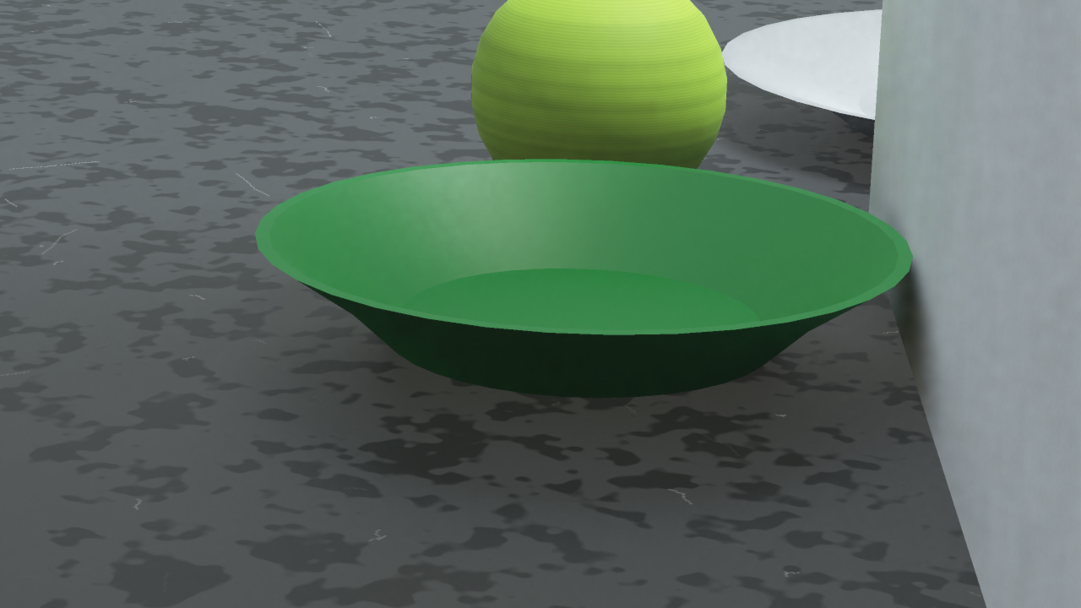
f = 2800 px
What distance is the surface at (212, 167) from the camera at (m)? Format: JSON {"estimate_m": 0.747}
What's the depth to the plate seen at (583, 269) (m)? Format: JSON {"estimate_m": 0.648}
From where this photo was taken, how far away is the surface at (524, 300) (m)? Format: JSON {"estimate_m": 0.623}
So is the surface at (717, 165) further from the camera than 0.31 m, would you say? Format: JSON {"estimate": true}
